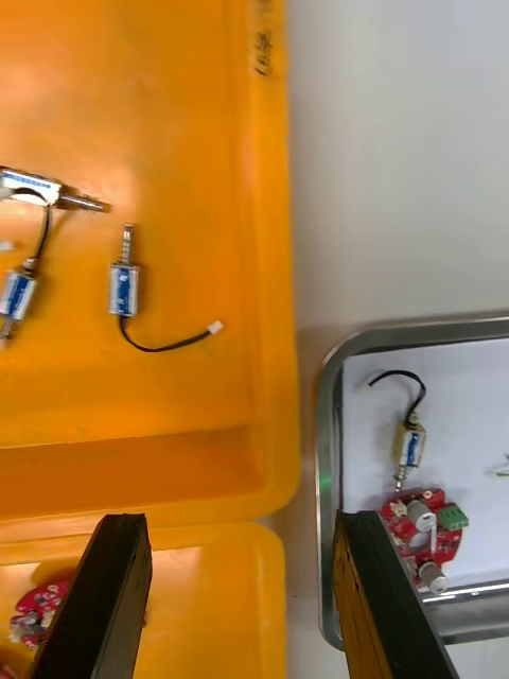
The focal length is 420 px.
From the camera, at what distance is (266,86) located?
0.572ft

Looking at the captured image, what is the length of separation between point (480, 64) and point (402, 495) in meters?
0.287

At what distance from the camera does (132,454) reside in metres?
0.265

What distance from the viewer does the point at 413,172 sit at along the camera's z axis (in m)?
0.250

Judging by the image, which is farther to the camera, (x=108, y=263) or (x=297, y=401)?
(x=108, y=263)

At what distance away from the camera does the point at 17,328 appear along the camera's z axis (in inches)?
10.01

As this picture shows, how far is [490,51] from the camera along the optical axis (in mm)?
236

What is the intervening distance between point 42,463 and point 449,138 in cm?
32.0

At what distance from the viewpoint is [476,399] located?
0.294 metres

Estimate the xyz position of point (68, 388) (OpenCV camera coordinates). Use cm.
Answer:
(-11.3, 3.8, 26.8)

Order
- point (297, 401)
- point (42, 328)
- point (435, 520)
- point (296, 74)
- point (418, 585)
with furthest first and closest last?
1. point (418, 585)
2. point (435, 520)
3. point (42, 328)
4. point (296, 74)
5. point (297, 401)

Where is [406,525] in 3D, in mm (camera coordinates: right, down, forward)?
(119, 144, 304)

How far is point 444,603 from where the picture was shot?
33.2 cm

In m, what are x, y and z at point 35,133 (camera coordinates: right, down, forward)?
(-0.115, -0.108, 0.227)

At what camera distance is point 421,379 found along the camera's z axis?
0.285 metres

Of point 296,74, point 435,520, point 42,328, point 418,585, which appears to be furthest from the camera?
point 418,585

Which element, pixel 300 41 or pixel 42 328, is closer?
pixel 300 41

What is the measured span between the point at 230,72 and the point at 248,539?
258 mm

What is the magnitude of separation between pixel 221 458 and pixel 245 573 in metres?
0.127

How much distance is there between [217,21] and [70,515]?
10.78 inches

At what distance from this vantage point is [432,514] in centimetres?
28.8

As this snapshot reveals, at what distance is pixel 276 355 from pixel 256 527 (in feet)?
0.329

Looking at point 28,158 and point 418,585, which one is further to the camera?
point 418,585
